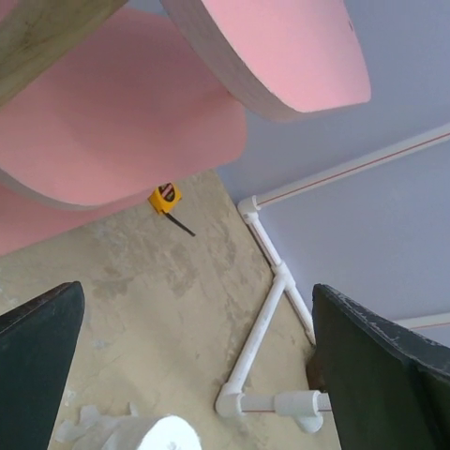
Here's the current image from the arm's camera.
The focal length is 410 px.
Given the gripper's current pointing direction, how far ahead of the fingertips is the wooden post at column 46, row 25?
Answer:
116 millimeters.
On which side, left or right, of the fingers is the wooden post at column 46, row 25?
Answer:
Left.
